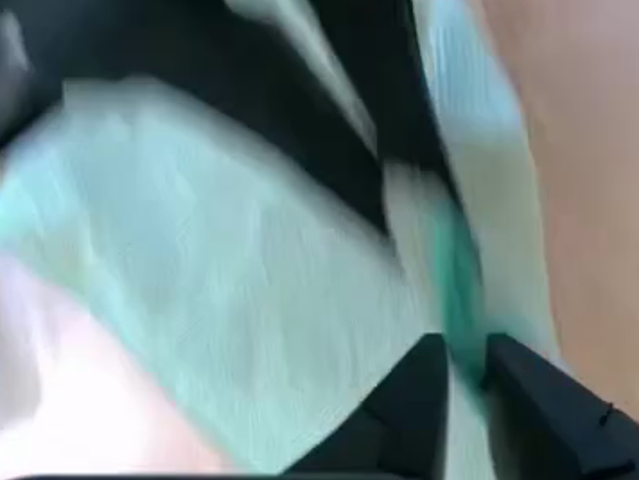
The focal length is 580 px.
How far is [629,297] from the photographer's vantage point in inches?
6.25

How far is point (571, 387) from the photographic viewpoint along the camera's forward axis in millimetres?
78

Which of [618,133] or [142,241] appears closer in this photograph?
[618,133]

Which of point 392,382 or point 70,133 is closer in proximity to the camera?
point 392,382

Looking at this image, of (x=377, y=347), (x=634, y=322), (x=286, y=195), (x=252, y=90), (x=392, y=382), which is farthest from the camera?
(x=286, y=195)

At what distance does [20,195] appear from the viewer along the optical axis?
0.36 metres

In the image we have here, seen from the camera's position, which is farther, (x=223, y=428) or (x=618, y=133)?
(x=223, y=428)

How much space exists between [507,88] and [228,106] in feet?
0.36

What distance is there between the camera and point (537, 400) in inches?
2.93

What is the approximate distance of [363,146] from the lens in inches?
4.32

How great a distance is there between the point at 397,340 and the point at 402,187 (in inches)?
4.22

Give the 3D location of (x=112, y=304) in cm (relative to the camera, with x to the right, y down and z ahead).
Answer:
(-10.1, 3.3, 30.6)

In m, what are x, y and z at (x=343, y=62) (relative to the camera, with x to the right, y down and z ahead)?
(0.005, -0.032, 0.106)

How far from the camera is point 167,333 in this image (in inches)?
11.05

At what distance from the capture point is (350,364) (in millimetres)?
218

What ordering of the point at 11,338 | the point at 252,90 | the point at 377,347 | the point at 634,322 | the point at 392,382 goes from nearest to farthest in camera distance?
the point at 392,382
the point at 252,90
the point at 634,322
the point at 377,347
the point at 11,338

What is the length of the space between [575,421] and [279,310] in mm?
179

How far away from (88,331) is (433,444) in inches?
11.26

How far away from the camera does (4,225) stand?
1.212 ft

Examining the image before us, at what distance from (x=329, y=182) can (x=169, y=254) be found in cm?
18.3

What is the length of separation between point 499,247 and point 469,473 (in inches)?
3.04

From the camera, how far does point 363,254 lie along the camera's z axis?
0.21 m

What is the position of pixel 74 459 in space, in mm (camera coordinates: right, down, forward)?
(-128, 116, 323)
